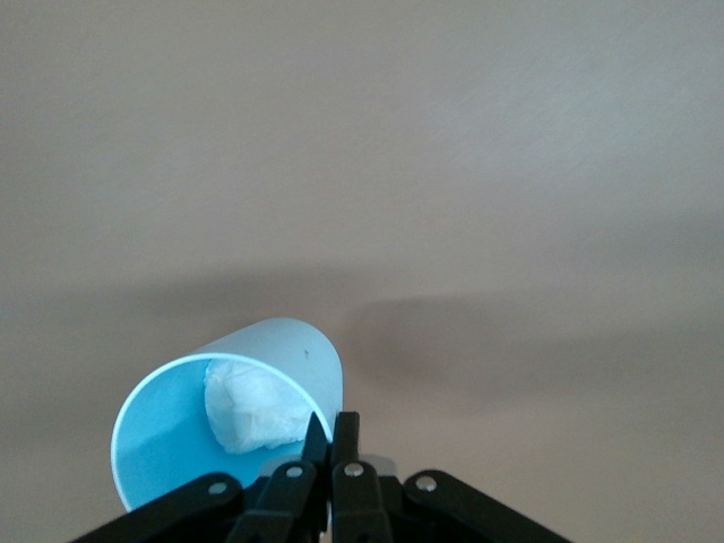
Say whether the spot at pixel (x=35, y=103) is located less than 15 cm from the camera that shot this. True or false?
False.
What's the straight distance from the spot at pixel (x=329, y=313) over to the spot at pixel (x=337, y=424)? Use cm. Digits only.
13.6
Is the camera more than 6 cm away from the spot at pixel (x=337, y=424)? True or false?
True.
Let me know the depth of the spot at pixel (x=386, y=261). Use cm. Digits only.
27.2
